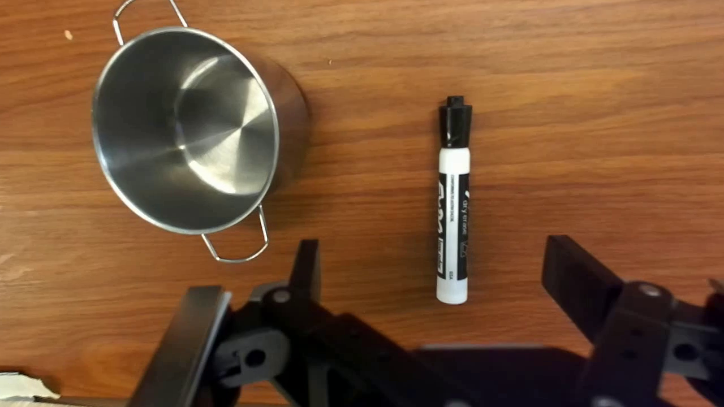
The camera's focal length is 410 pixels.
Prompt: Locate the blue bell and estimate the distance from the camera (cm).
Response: This image doesn't seem to have a blue bell in it.

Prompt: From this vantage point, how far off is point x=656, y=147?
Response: 24.9cm

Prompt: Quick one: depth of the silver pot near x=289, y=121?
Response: 21.9cm

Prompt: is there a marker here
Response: yep

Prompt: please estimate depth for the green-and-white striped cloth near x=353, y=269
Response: I don't see the green-and-white striped cloth anywhere in the frame.

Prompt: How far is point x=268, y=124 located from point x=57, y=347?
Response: 24.6cm

